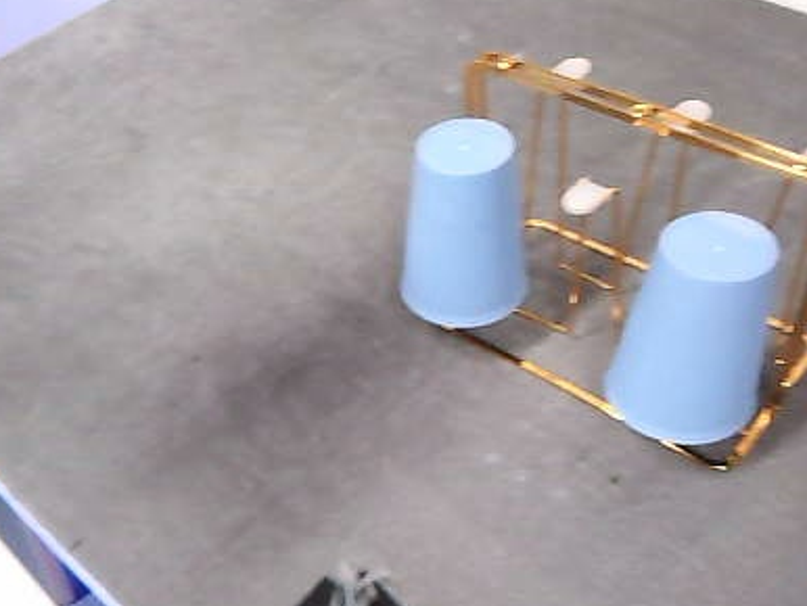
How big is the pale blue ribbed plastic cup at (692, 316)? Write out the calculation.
Real size ≈ 12.6 cm
Opposite edges: (674, 442), (708, 211)
Size in pixels = √((708 − 674)² + (442 − 211)²) = 233 px
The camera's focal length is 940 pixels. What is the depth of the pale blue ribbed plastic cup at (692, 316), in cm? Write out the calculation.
Distance = focal length × real size ÷ size in pixels = 940 × 12.6 ÷ 233 = 50.8 cm
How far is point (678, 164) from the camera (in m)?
0.727
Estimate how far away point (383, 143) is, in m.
0.786
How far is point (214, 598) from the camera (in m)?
0.541
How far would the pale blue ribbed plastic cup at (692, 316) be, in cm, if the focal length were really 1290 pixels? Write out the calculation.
Distance = focal length × real size ÷ size in pixels = 1290 × 12.6 ÷ 233 = 69.8 cm
